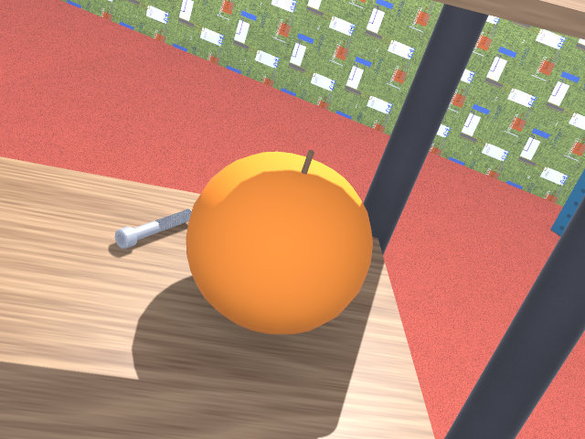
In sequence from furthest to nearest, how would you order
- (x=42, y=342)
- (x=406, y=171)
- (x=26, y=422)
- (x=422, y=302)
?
(x=422, y=302) → (x=406, y=171) → (x=42, y=342) → (x=26, y=422)

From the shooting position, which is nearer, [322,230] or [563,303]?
[563,303]

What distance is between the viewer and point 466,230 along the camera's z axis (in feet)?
10.11

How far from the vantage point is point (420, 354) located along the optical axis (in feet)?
8.04

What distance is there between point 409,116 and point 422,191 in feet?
9.28

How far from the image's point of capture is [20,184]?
0.41 meters

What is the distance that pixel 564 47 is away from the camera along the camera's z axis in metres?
3.15

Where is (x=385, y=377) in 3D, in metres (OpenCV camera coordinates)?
(0.041, 0.069, 0.376)

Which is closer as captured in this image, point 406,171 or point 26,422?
point 26,422

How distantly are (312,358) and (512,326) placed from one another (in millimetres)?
108

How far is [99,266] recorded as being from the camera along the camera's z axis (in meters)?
0.38

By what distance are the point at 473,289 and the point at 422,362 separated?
1.519ft

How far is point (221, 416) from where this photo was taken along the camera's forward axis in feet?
1.08

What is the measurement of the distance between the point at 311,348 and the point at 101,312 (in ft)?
0.30

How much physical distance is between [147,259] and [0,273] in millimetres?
66

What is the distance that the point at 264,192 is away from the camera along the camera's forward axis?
0.34 metres

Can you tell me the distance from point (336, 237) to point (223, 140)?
2794 millimetres

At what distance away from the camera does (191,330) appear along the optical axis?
364 millimetres

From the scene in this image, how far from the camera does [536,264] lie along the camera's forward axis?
9.938 ft

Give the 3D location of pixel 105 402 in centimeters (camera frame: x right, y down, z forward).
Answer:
(-7.0, 6.8, 32.0)

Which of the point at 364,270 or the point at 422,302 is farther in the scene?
the point at 422,302

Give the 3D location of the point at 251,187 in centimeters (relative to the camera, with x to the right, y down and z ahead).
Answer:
(-1.6, -1.3, 34.0)

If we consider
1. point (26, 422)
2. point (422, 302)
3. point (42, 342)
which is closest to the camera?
point (26, 422)
